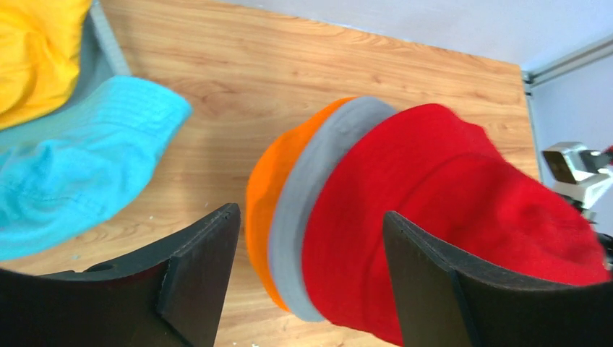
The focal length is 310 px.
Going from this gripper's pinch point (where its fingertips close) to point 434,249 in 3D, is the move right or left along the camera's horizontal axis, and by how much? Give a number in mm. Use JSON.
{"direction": "right", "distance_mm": 38}

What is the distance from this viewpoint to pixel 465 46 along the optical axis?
612 millimetres

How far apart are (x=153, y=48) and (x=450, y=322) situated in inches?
17.89

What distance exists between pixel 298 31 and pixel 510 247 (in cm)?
42.9

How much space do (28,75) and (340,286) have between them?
1.203ft

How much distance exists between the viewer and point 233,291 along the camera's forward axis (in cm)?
39.0

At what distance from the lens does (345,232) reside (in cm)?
22.8

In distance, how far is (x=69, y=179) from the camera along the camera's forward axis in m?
0.26

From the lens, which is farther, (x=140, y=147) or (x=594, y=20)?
(x=594, y=20)

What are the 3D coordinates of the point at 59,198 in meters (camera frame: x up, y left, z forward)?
(-0.017, 0.198, 0.242)

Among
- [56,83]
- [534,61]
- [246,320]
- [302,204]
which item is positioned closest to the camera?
[302,204]

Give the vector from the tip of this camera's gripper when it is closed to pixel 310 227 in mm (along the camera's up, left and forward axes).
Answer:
(-20, 1, 91)

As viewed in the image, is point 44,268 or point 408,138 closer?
point 408,138

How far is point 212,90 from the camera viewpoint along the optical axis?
425mm

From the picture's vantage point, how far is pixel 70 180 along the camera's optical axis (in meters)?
0.26

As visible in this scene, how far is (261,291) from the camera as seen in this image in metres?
0.40

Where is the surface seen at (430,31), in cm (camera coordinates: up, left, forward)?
(26.1, -21.3, 55.7)

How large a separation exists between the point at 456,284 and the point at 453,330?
0.01m

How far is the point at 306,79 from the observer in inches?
19.07

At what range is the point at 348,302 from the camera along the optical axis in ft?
0.75

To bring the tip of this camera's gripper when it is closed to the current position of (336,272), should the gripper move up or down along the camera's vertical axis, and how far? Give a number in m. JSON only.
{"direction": "down", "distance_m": 0.053}

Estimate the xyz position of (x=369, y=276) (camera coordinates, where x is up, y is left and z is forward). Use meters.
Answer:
(-0.069, -0.039, 0.215)

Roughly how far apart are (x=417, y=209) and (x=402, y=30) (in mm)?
438

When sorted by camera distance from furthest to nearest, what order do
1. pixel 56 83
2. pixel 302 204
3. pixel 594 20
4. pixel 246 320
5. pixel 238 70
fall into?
pixel 594 20 → pixel 238 70 → pixel 246 320 → pixel 56 83 → pixel 302 204

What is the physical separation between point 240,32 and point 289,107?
5.09 inches

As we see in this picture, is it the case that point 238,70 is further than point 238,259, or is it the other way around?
point 238,70

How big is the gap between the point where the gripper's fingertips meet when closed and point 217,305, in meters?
0.06
